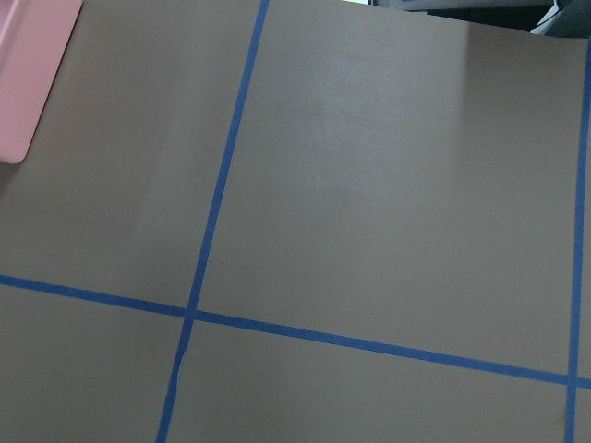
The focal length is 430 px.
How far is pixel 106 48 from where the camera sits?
0.50 m

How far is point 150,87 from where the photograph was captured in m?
0.49

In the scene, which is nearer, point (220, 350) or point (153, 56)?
point (220, 350)

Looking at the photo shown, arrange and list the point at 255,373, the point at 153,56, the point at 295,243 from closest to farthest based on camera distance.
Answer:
1. the point at 255,373
2. the point at 295,243
3. the point at 153,56

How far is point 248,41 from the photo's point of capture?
20.01 inches

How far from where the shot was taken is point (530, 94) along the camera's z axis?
1.656 feet

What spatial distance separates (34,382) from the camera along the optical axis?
422mm

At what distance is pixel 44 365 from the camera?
426mm

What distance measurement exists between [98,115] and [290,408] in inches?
14.96

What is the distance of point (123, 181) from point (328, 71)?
26.5 cm

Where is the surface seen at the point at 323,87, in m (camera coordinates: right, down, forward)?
(0.032, -0.155, 0.499)

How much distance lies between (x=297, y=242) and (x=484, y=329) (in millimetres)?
215

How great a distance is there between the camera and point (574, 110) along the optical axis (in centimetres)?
50.2

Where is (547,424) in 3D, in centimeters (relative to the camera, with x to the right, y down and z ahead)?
(25.3, 20.6, 42.9)

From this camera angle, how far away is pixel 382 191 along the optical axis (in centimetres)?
47.5

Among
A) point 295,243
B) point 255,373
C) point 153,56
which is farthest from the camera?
point 153,56

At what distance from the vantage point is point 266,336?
43.9 centimetres

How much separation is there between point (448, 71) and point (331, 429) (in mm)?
420

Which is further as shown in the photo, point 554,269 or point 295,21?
point 295,21

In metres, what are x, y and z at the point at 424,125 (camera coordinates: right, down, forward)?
(0.147, -0.110, 0.493)

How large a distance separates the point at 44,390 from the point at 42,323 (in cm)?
6.6

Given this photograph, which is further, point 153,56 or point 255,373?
point 153,56

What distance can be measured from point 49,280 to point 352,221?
324 mm
